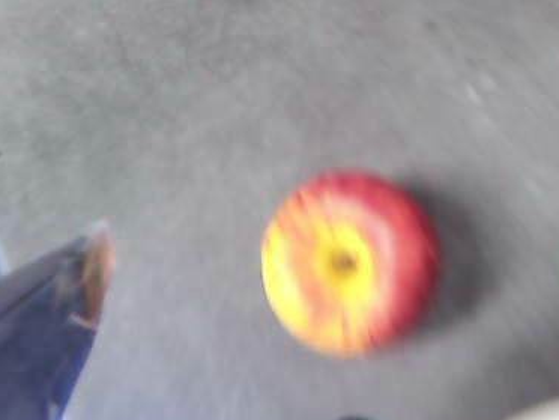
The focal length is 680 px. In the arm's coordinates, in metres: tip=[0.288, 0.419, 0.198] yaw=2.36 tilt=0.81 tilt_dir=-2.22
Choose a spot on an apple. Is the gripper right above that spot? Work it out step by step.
Apple: pixel (350, 246)
Where the gripper would land: (388, 330)
Error right in the picture ~ -0.013 m
Error up in the picture ~ 0.028 m
Picture right, in the arm's axes = (cos(yaw), sin(yaw)) = (cos(2.36), sin(2.36)) = (-0.710, 0.704)
Picture up, in the arm's axes = (-sin(yaw), cos(yaw)) = (-0.704, -0.710)
Move = error right * picture right + error up * picture up = -0.013 * (-0.710, 0.704) + 0.028 * (-0.704, -0.710) = (-0.010, -0.029) m
New position = tip + move = (0.288, 0.419) + (-0.010, -0.029) = (0.278, 0.390) m
Length of the move = sqrt((-0.010)**2 + (-0.029)**2) = 0.031 m
Lined up (within 0.02 m)? 0.031 >= 0.02, so no
